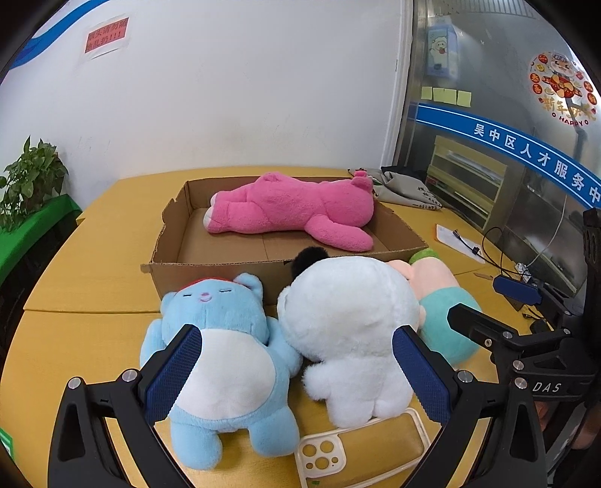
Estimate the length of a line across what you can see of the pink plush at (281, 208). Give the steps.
True size ≈ 31.2 cm
Edge pixels: (210, 207), (373, 211)
Size in pixels = √((373 - 210)² + (211 - 207)²) = 163 px
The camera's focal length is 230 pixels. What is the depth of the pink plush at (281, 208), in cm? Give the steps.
Distance from the camera = focal length × true size / size in pixels = 230 × 31.2 / 163 = 44.0 cm
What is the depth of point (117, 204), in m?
0.526
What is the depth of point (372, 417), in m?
0.194
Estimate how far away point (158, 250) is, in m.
0.270
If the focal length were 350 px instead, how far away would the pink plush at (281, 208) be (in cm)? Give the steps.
Distance from the camera = focal length × true size / size in pixels = 350 × 31.2 / 163 = 67.0 cm
